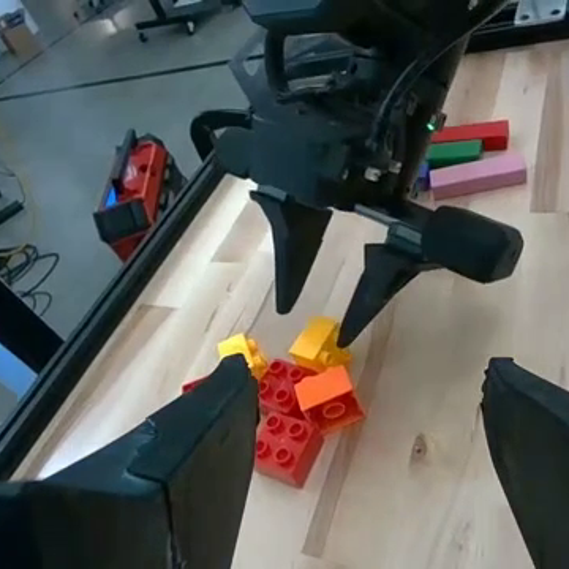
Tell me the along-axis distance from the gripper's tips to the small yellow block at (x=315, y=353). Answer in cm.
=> roughly 18.2cm
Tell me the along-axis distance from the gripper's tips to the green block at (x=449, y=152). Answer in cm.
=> roughly 35.6cm
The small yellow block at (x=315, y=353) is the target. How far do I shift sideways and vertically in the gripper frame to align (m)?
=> 0.017m left, 0.087m down
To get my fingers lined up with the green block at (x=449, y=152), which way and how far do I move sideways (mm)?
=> 95mm right
